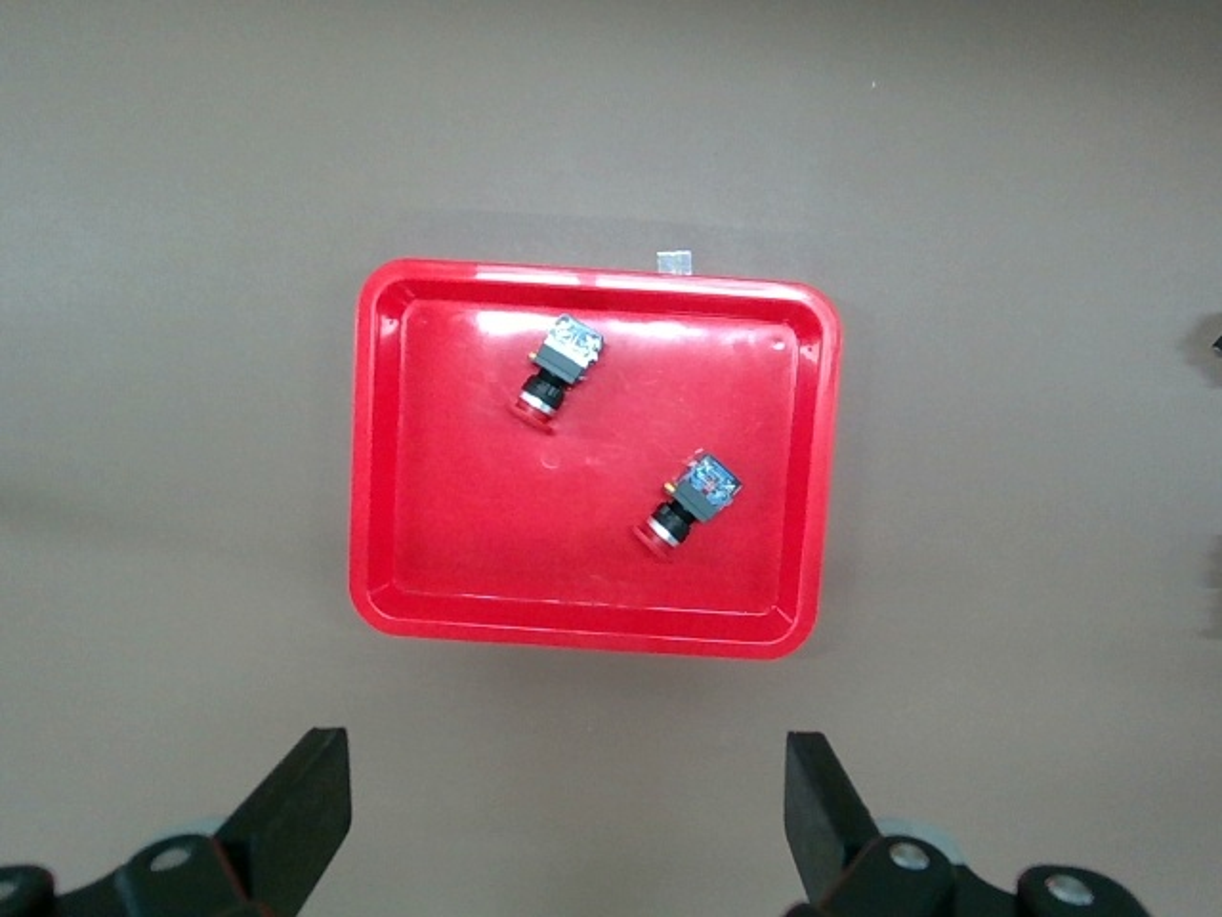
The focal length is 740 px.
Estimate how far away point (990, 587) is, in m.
0.548
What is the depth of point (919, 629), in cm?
55.1
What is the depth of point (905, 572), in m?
0.547
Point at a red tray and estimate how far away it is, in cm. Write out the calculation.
Location: (493, 524)
Opposite edges: (354, 443), (828, 475)
Apparent size = √((828 - 354)² + (475 - 443)²) = 475 px
Actual size ≈ 33.1 cm
Distance from the camera = focal length × actual size / apparent size = 740 × 33.1 / 475 = 51.6 cm
